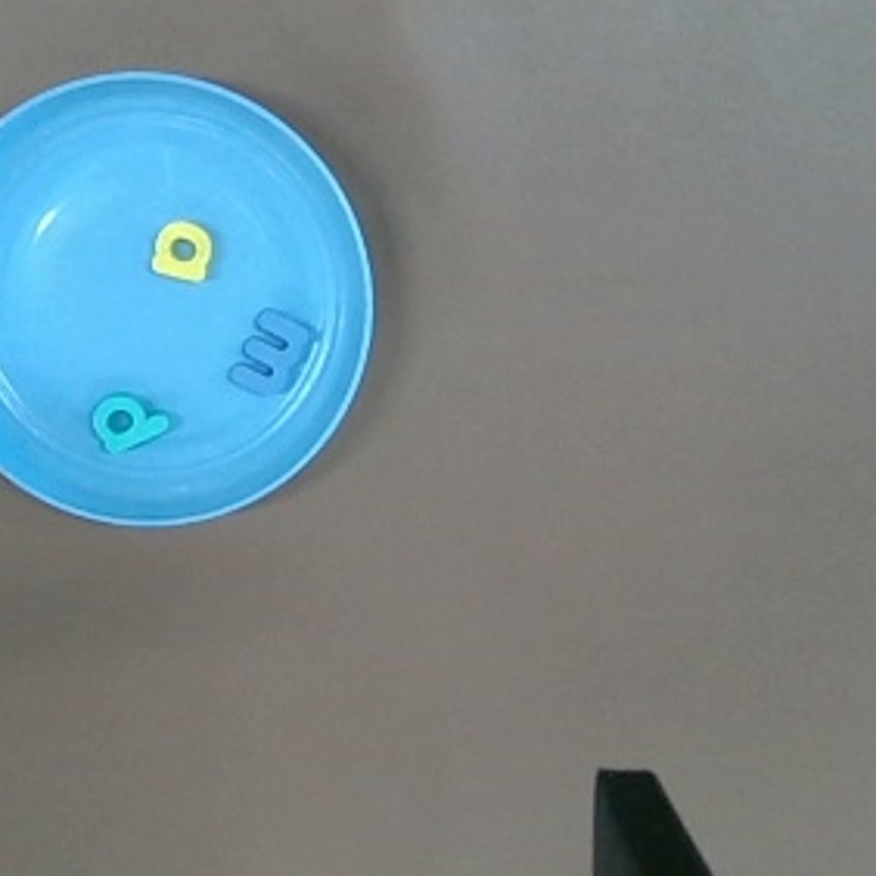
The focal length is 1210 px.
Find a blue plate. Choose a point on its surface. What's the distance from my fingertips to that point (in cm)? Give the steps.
Where the fingertips would meet: at (244, 798), depth: about 16.4 cm
Blue plate: at (141, 265), depth: about 53.8 cm
Ahead = object depth - fingertip depth = 53.8 - 16.4 = 37.4 cm
Right of the fingertips: about -6.9 cm
Down from the fingertips: about -9.7 cm
Total distance = sqrt(ahead^2 + right^2 + down^2) = sqrt(37.4^2 + (-6.9)^2 + (-9.7)^2) = 39.2 cm
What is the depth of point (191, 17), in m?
0.525
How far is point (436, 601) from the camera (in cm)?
56.6
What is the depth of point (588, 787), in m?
0.580
